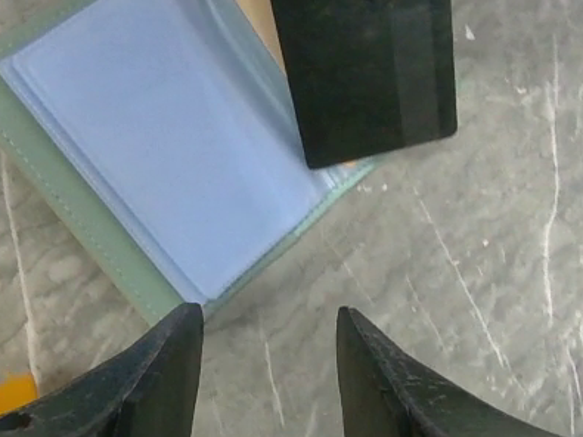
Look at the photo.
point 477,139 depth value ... 0.248 m
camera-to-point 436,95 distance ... 0.189 m
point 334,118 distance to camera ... 0.190 m
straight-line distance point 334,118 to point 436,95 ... 0.033 m
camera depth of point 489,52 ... 0.253 m
